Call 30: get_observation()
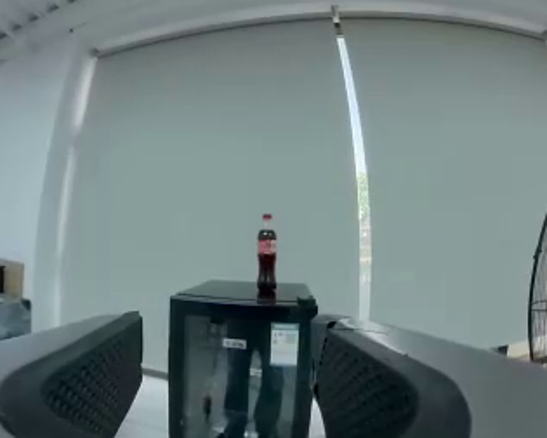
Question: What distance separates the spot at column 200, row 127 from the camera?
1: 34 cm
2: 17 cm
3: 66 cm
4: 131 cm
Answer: 4

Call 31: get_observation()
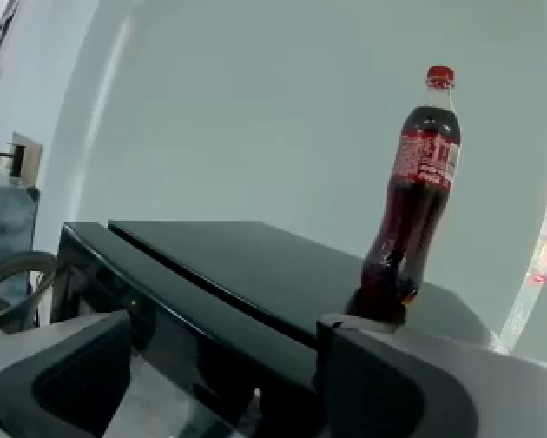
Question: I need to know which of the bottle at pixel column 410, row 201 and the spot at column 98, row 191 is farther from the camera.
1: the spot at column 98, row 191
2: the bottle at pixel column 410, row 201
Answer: 1

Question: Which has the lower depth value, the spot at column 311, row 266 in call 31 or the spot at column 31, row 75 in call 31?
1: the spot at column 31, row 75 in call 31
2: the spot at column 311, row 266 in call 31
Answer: 2

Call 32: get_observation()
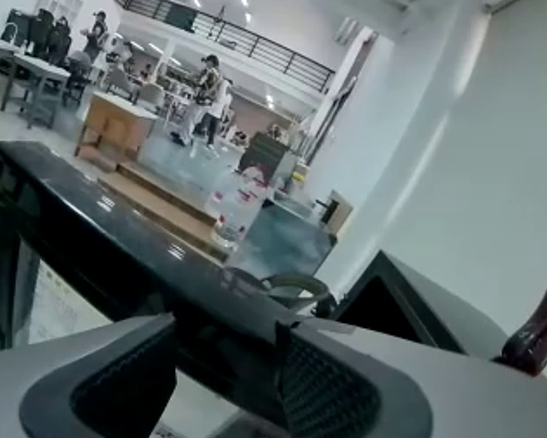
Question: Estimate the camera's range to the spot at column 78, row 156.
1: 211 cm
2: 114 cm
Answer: 1

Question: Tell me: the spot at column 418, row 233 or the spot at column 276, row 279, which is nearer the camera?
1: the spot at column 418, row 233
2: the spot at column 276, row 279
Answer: 1

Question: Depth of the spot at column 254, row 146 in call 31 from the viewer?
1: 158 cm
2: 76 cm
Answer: 2

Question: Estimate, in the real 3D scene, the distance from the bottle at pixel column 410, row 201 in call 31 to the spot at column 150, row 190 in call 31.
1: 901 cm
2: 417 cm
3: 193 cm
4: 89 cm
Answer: 4

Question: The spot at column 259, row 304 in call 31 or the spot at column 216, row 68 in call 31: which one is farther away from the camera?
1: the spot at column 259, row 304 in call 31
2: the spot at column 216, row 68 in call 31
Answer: 2

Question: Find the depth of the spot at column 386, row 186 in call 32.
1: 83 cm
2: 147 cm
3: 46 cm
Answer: 2

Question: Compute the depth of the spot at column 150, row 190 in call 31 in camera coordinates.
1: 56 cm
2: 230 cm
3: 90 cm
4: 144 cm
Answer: 3

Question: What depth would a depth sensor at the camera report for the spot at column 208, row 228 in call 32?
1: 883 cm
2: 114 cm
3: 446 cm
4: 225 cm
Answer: 4

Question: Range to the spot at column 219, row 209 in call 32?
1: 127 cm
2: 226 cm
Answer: 2

